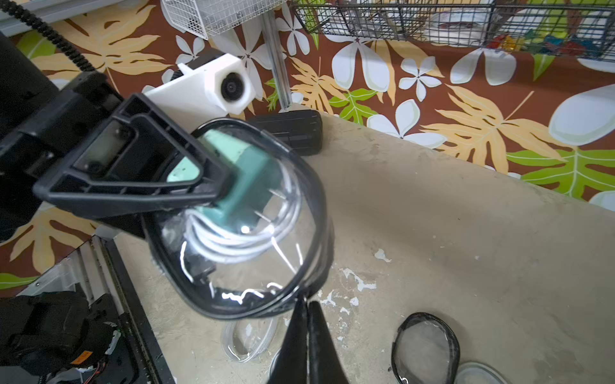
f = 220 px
### How far off is point (238, 156) from whoever took this picture (m)? Format: JSON
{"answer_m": 0.108}

### the depth at point (246, 224) (m)? Format: JSON
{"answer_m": 0.102}

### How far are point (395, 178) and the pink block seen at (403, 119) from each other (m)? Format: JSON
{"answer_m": null}

### Report the depth value at the mint plug seen at (245, 173). [m] Format: JSON
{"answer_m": 0.104}

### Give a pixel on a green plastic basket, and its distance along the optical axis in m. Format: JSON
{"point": null, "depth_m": null}

